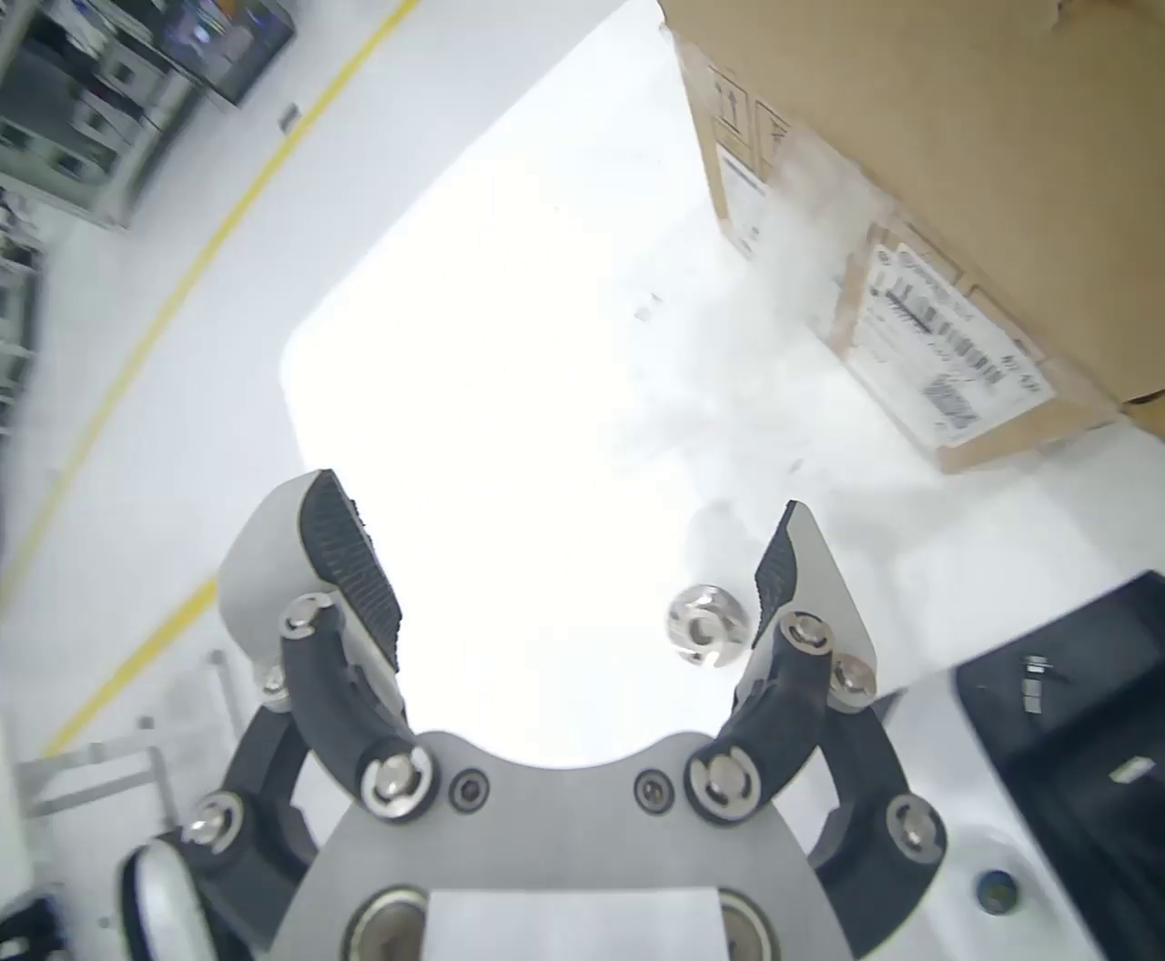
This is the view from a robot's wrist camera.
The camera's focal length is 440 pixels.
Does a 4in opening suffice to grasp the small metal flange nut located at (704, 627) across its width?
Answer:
Yes.
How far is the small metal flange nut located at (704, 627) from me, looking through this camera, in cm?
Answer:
29.7
